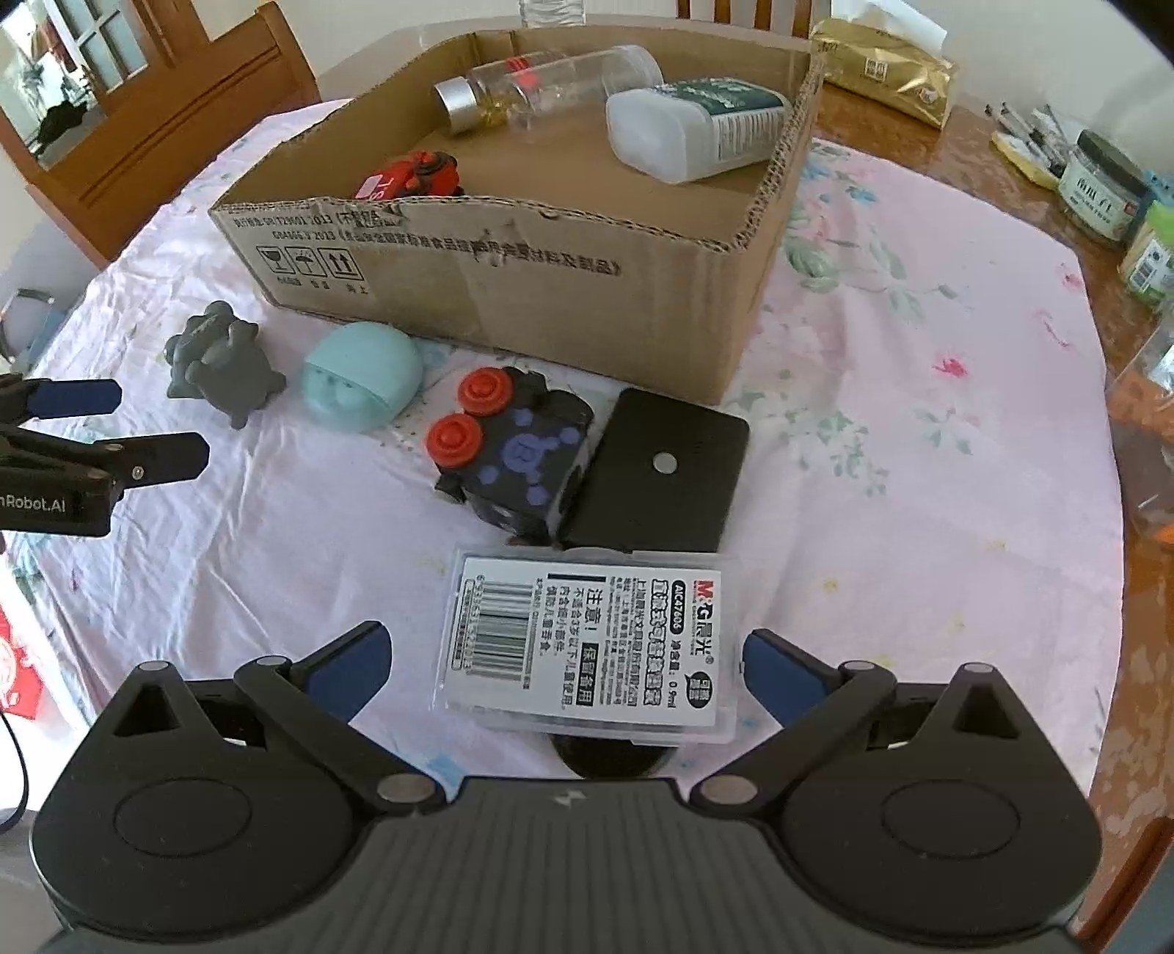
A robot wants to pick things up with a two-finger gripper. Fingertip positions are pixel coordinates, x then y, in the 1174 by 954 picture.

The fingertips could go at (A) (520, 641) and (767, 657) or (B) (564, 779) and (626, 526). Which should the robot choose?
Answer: B

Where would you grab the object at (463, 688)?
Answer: [[581, 772], [600, 531]]

